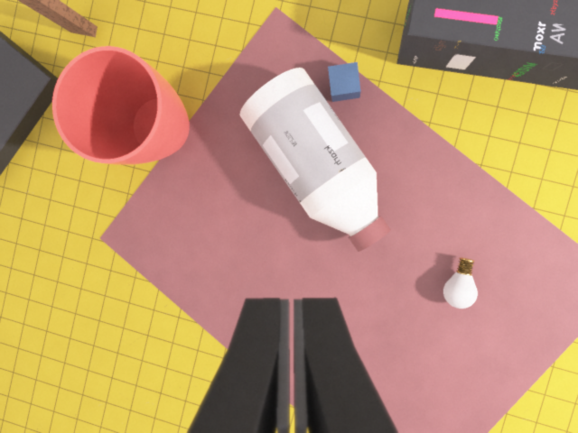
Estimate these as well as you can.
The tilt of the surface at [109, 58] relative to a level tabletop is 88 degrees.
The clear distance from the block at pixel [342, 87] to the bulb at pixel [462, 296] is 150 millimeters.
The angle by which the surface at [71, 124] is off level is 88 degrees.
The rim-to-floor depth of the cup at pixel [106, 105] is 88 millimeters.
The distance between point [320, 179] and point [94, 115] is 183 millimeters.
